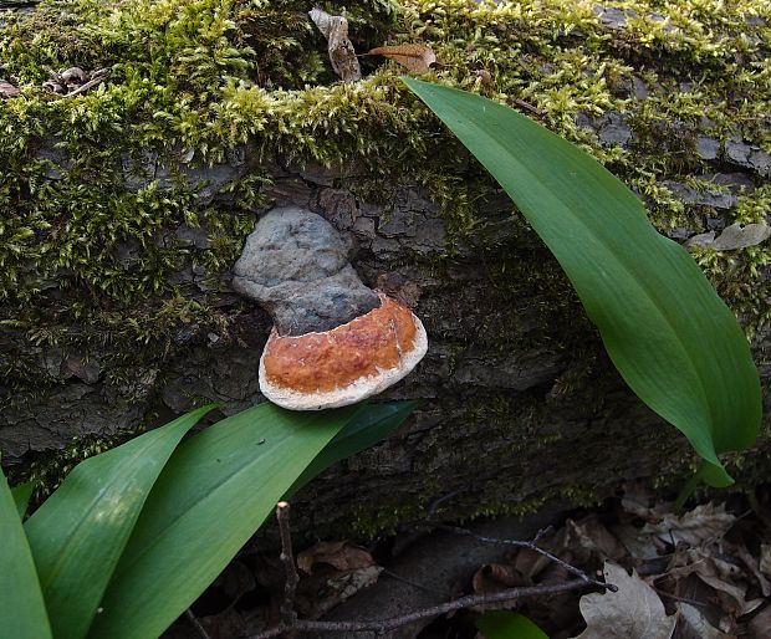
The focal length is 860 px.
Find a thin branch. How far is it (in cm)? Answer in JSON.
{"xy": [525, 545], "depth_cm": 41.6}
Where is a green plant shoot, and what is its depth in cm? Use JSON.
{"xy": [621, 276], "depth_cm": 34.2}
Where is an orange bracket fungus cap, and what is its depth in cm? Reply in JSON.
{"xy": [321, 317], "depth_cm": 34.9}
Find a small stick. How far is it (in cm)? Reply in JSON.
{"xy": [422, 612], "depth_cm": 39.6}
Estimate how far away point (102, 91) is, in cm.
36.2
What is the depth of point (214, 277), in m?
0.373
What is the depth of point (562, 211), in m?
0.341
